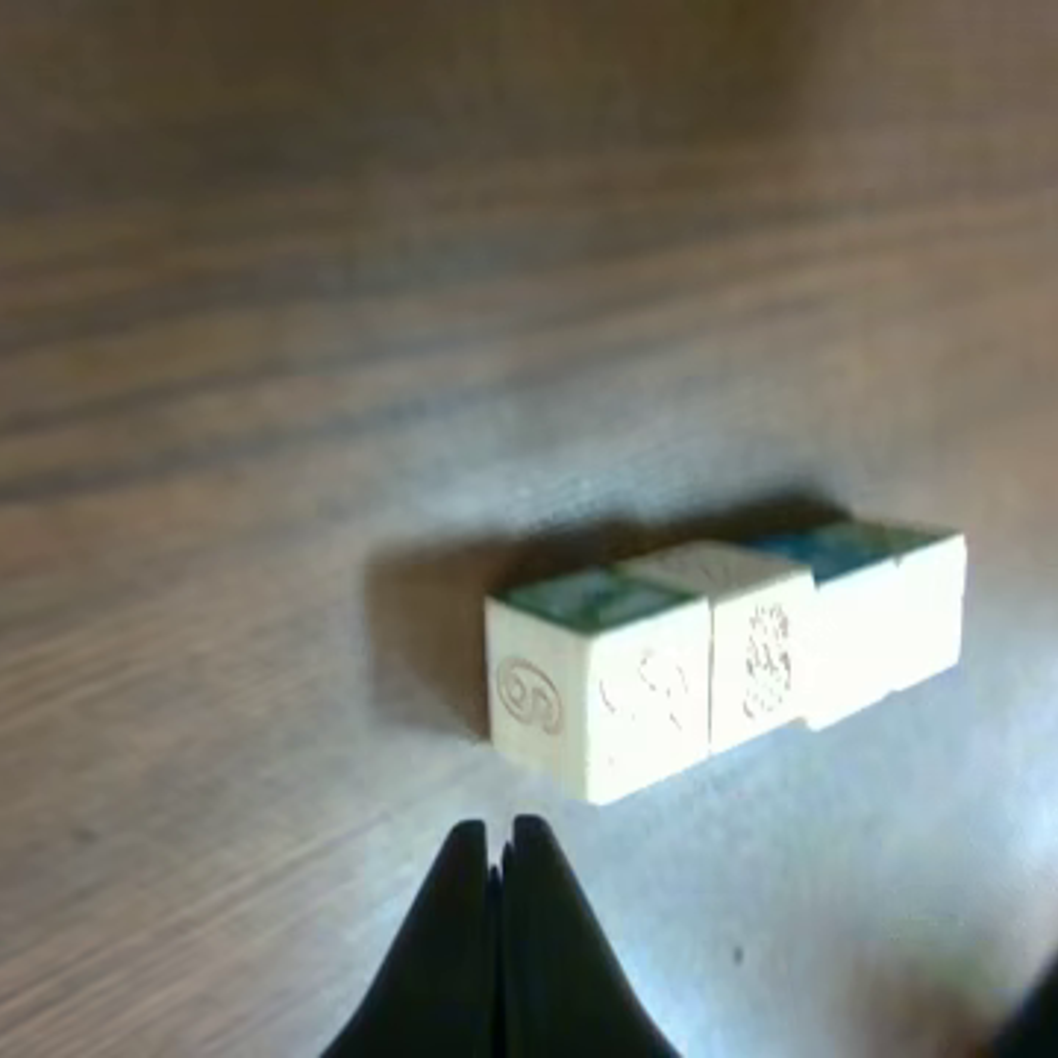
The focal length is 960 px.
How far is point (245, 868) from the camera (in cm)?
15.5
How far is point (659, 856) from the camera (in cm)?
22.0
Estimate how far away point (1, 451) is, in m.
0.124
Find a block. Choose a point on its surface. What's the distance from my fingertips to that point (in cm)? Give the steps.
Where the fingertips would meet: pixel (499, 869), depth: about 9.5 cm
Block: pixel (595, 633), depth: about 15.8 cm
Forward = object depth - fingertip depth = 15.8 - 9.5 = 6.3 cm
Right of the fingertips: about 1.5 cm
Down from the fingertips: about -1.7 cm
Distance = sqrt(forward^2 + right^2 + down^2) = sqrt(6.3^2 + 1.5^2 + (-1.7)^2) = 6.7 cm
